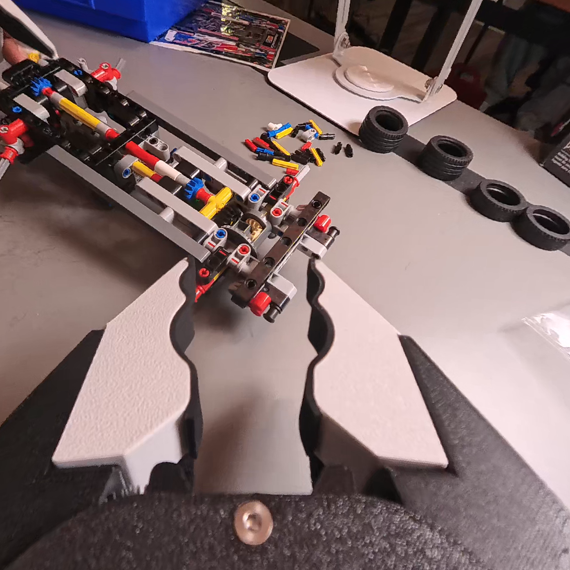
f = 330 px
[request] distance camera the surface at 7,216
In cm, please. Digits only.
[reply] 20.3
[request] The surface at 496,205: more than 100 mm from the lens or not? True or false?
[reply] true
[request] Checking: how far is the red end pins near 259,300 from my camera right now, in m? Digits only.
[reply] 0.169
